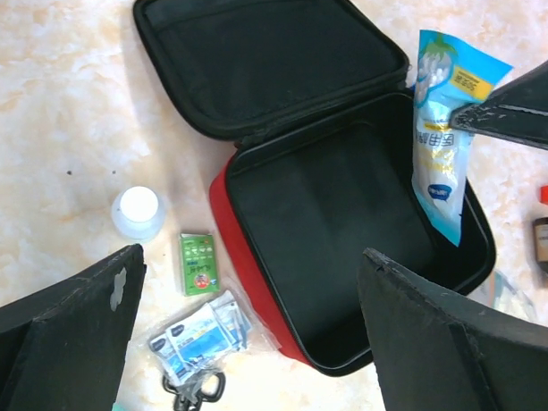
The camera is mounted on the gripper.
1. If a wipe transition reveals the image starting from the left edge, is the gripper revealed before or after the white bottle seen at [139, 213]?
after
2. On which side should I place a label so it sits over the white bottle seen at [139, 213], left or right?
left
